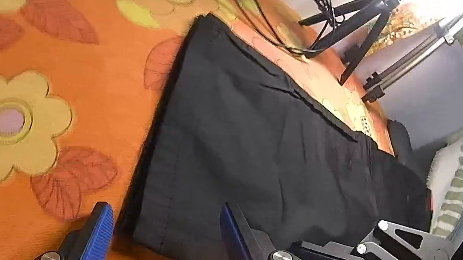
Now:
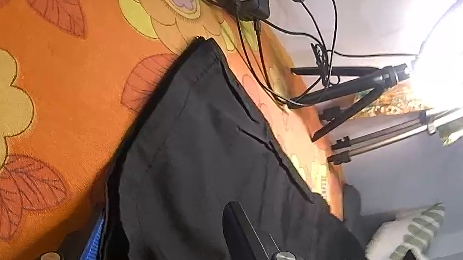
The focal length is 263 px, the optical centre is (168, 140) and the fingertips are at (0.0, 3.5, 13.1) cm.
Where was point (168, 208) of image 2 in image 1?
[212, 165]
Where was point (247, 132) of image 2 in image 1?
[269, 86]
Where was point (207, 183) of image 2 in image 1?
[243, 137]
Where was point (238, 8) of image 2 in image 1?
out of view
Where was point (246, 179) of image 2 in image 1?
[280, 128]
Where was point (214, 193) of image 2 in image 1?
[252, 145]
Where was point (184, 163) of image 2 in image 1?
[216, 124]
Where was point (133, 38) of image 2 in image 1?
[140, 32]
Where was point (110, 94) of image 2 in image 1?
[134, 82]
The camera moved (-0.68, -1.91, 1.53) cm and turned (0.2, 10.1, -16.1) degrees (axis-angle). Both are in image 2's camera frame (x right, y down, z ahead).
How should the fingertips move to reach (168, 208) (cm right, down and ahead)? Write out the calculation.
Match in image 1: (212, 165)
Lens distortion: small
Corrected for the turn = (212, 165) rotated by (-0.2, -10.1, 16.1) degrees = (157, 170)
Parallax in y = 170 - 208 = -38 px
Pixels from centre = 170 - 140 = 30 px
Depth = (focal length * move down - pixels from centre * move ahead) / parallax = (263 * (-1.91) - 30 * 1.53) / (-38) = (-502.33 - 45.9) / (-38) = -548.23 / (-38) = 14.4 cm
Right of the camera = (x - centre x) * depth / focal length = (168 - 168) * 14.4 / 263 = 0.0 cm
Down from the camera = (y - centre y) * depth / focal length = (208 - 140) * 14.4 / 263 = 3.7 cm
Offset = (right, down, depth) - fingertips = (0.0, 3.7, 14.4) - (0.0, 3.5, 13.1) = (0.0, 0.2, 1.3) cm
If I closed now, would that point be between the fingertips? maybe
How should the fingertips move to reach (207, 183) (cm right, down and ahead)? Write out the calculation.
Match in image 1: (243, 137)
Lens distortion: small
Corrected for the turn = (243, 137) rotated by (-0.2, -10.1, 16.1) degrees = (193, 152)
Parallax in y = 152 - 183 = -31 px
Pixels from centre = 152 - 140 = 12 px
Depth = (focal length * move down - pixels from centre * move ahead) / parallax = (263 * (-1.91) - 12 * 1.53) / (-31) = (-502.33 - 18.36) / (-31) = -520.69 / (-31) = 16.8 cm
Right of the camera = (x - centre x) * depth / focal length = (207 - 168) * 16.8 / 263 = 2.5 cm
Down from the camera = (y - centre y) * depth / focal length = (183 - 140) * 16.8 / 263 = 2.7 cm
Offset = (right, down, depth) - fingertips = (2.5, 2.7, 16.8) - (0.0, 3.5, 13.1) = (2.5, -0.8, 3.7) cm
If I closed now, would that point be between the fingertips? no
